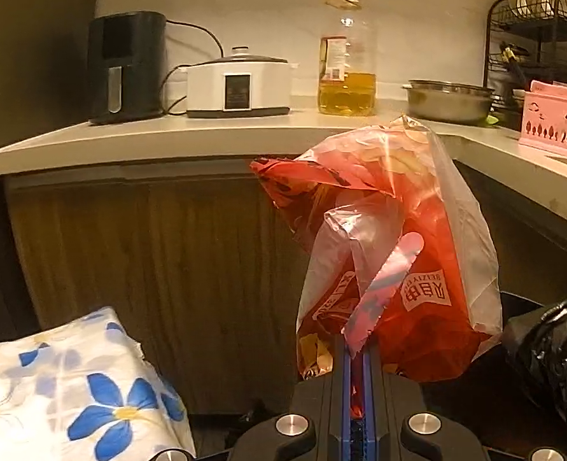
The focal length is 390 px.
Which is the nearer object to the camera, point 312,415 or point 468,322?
point 312,415

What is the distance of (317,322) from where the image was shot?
12.1cm

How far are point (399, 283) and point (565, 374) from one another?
0.070m

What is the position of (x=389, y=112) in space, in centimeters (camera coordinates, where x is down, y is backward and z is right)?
(-35.0, -108.8, 30.1)

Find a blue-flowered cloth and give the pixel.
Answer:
(9, 428)

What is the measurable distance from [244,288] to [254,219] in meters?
0.148

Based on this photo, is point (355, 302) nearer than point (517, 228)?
Yes

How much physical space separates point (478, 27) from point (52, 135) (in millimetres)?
1319

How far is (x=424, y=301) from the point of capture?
0.111 m

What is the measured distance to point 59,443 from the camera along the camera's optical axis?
241mm

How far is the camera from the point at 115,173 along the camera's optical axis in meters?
0.714

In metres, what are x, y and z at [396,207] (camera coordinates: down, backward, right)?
(-0.007, -0.118, 0.035)

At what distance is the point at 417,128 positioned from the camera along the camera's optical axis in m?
0.134

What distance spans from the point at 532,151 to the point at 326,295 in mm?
629

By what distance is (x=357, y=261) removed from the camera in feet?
0.375

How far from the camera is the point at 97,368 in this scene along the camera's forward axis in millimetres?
331

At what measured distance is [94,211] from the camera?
739 millimetres

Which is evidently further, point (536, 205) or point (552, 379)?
point (536, 205)
